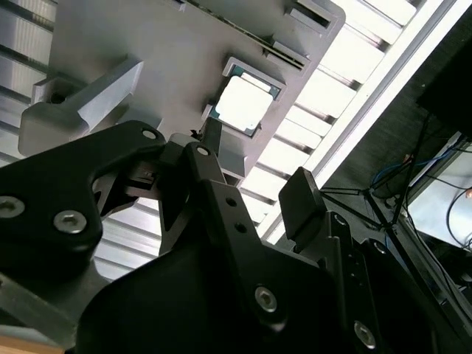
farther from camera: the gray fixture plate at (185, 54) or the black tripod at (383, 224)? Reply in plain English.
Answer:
Given the gray fixture plate at (185, 54) and the black tripod at (383, 224), the farther one from the lens is the black tripod.
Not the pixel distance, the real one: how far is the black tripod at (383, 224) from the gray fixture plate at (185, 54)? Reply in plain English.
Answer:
The gray fixture plate at (185, 54) lies at a distance from the black tripod at (383, 224) of about 39.9 inches.
